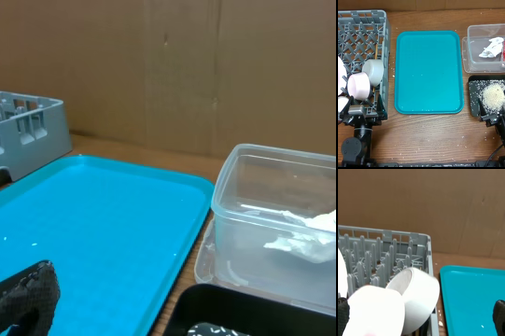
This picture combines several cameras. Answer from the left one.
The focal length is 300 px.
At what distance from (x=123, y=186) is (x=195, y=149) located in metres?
0.204

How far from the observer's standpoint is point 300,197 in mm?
431

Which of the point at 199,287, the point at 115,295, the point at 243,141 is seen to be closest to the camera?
the point at 199,287

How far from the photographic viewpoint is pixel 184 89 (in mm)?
609

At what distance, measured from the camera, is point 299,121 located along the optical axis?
0.547 m

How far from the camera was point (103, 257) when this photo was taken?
1.202 feet

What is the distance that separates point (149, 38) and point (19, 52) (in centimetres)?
33.8

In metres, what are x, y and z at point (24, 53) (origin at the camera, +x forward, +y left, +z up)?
(0.731, 0.327, 0.264)

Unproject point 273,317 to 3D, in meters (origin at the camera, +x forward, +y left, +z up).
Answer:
(0.257, -0.093, -0.132)

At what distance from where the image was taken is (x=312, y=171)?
1.335ft

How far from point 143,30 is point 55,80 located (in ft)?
0.847

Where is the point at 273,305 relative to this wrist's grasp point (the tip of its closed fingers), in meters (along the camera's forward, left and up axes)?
(0.159, -0.081, -0.085)

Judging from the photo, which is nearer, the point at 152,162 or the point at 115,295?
the point at 115,295

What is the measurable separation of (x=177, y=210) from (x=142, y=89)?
0.303 m

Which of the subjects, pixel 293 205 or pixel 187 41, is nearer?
pixel 293 205

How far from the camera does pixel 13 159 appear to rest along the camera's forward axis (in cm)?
53.4

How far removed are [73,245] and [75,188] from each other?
0.142 meters

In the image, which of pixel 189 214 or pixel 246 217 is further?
pixel 189 214

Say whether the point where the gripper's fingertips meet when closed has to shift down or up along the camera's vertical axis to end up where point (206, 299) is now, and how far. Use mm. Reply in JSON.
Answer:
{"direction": "down", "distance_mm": 85}

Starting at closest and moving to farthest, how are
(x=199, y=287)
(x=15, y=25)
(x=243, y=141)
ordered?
(x=199, y=287)
(x=243, y=141)
(x=15, y=25)

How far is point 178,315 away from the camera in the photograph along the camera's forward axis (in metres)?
0.263

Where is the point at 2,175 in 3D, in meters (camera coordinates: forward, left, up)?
(0.523, 0.268, -0.011)

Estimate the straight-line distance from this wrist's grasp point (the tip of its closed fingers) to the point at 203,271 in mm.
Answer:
260

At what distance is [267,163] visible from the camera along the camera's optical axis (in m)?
0.419

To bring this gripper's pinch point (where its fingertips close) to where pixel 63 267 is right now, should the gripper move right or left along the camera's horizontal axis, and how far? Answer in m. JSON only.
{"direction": "left", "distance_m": 0.125}

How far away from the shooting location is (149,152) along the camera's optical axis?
661 millimetres

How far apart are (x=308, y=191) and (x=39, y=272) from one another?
41.1cm
